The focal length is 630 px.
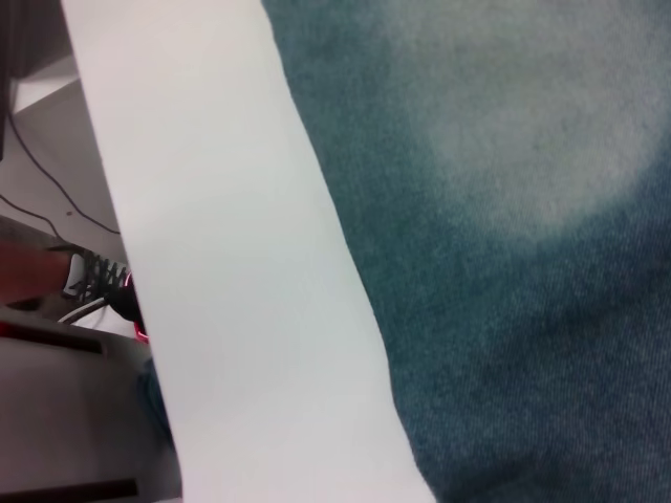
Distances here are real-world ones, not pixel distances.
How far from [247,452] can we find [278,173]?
10.9 cm

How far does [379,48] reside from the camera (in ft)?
0.839

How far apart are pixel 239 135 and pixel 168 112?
0.041 meters

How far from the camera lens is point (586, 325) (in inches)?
7.91

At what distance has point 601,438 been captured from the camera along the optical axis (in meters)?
0.193

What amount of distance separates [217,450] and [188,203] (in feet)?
0.333

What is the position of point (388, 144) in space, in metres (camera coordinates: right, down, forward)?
(0.017, -0.041, 0.241)

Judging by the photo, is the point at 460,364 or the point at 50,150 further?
the point at 50,150

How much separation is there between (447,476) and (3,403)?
1.243 feet

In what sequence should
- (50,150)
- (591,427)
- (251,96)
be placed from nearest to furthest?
(591,427) → (251,96) → (50,150)

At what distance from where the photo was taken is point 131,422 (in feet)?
1.924

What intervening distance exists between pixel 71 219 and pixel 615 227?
55.5cm

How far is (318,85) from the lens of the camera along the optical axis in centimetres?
26.2

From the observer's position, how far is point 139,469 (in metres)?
0.567

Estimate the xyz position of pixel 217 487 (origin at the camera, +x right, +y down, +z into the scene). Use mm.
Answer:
(-46, 86, 235)

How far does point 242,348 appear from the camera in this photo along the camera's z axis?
0.245 meters

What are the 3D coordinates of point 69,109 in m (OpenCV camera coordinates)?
(-0.216, -0.114, 0.508)

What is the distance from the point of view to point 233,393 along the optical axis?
24.1cm

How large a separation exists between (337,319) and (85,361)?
41.1 centimetres

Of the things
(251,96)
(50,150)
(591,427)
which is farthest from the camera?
(50,150)

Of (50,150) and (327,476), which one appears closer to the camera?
(327,476)

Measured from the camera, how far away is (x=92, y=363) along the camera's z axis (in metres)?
0.578
